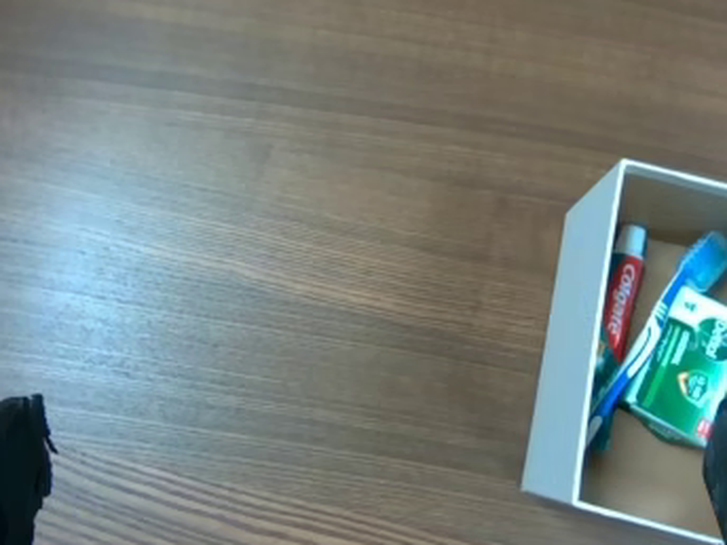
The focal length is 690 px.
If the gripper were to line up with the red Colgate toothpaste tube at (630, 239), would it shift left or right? right
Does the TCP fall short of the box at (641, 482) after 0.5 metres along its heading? no
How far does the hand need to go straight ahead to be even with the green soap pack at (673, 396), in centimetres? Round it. about 25 centimetres
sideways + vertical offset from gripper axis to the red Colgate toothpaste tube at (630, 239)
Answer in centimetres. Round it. 16 centimetres right, 16 centimetres down
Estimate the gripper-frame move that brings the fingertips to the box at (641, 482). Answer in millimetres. 160 millimetres right, 278 millimetres down, 230 millimetres forward
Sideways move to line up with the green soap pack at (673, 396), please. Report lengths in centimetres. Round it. 18 centimetres right
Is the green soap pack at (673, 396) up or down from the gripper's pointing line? down
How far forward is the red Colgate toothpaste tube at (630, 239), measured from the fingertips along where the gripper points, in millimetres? about 326 millimetres
